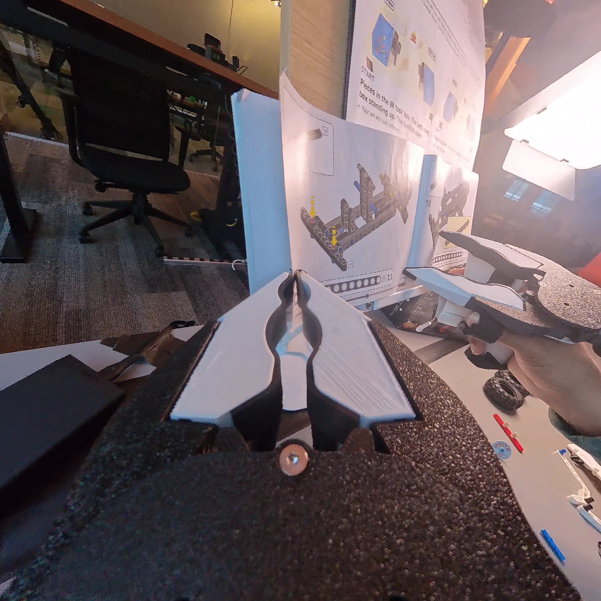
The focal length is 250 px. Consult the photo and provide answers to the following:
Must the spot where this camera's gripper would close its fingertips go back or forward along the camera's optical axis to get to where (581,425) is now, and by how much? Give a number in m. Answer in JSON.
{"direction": "forward", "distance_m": 0.082}

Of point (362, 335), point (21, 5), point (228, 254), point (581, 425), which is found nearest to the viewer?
point (362, 335)

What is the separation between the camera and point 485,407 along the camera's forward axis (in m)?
0.414

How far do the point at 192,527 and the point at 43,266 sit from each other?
1.710 meters

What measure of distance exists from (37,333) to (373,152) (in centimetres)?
132.7

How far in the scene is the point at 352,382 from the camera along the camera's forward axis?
0.241 ft

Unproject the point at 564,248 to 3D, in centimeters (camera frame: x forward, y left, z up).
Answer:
(56.0, -58.7, 11.5)

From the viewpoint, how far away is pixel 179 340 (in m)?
0.316

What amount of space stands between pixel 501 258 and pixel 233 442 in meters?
0.318

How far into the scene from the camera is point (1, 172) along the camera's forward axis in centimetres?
114.8

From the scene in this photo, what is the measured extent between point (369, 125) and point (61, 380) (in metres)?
0.318

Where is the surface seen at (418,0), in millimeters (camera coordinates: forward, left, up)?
(193, -90, 229)

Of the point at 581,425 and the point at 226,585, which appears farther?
the point at 581,425

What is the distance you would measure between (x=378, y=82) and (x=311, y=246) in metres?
0.131

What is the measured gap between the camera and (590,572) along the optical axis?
0.261 m

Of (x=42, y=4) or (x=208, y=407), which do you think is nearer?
(x=208, y=407)

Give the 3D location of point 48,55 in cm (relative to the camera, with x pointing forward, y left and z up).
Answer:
(239.7, 239.1, 232.8)

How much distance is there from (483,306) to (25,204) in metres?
2.363

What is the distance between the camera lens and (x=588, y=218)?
0.526 metres

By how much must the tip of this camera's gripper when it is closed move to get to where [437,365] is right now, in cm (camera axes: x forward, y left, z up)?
(31.0, -25.2, -13.3)

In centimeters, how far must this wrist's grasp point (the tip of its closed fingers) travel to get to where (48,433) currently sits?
21.7

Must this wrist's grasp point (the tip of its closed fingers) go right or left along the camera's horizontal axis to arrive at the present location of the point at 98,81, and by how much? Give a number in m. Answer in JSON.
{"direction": "left", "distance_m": 1.039}

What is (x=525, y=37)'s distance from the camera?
1262 mm

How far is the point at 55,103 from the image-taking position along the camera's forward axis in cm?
273.4

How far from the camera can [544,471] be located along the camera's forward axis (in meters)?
0.348

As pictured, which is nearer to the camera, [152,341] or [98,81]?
[152,341]

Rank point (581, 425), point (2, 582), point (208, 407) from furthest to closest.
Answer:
point (581, 425) → point (2, 582) → point (208, 407)
